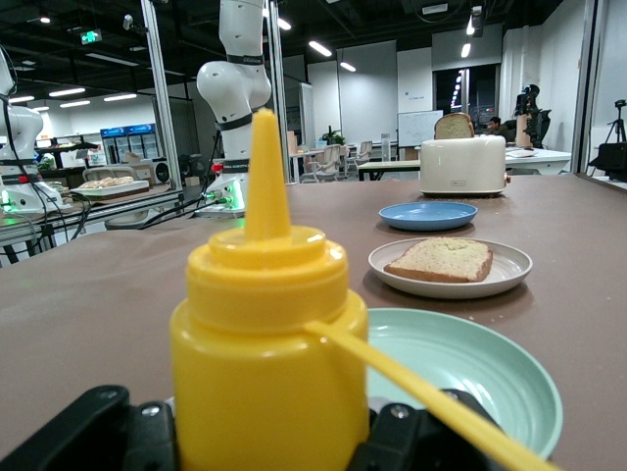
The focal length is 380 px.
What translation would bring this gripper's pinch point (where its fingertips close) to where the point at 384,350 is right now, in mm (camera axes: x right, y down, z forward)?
(68, 35, 153)

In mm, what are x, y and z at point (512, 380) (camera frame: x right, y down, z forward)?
(136, 99, 260)

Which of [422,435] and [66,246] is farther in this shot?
[66,246]

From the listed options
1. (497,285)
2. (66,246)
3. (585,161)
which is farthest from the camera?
(585,161)

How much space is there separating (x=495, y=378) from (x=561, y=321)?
0.140m

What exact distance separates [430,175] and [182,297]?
839 millimetres

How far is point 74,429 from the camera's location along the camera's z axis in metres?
0.089

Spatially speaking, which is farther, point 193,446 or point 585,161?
point 585,161

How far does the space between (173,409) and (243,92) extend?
99.8 cm

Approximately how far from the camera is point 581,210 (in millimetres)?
804

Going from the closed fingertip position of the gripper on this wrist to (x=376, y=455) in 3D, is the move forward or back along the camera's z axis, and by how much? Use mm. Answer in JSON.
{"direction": "back", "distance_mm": 73}

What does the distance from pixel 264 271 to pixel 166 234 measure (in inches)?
33.26

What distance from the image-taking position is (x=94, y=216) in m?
1.511

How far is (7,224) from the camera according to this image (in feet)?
4.078

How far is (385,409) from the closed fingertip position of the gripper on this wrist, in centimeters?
6.4

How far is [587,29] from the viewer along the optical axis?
1.279 meters

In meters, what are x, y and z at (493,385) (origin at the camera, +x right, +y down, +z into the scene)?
(0.124, 0.103, 0.263)

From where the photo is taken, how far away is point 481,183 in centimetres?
103.6

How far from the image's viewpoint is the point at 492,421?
0.093 m

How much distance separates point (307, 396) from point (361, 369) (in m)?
0.017

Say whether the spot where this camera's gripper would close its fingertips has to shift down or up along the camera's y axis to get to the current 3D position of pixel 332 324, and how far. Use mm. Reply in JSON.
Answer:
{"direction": "up", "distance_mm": 39}

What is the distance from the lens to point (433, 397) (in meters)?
0.074

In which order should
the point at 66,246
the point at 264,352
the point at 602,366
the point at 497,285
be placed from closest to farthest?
the point at 264,352 < the point at 602,366 < the point at 497,285 < the point at 66,246

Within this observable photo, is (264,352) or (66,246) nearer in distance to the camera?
(264,352)

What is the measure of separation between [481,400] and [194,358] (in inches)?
9.05

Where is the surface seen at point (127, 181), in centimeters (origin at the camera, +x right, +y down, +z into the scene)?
(-94.8, -28.2, 189.9)

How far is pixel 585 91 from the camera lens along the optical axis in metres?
1.308
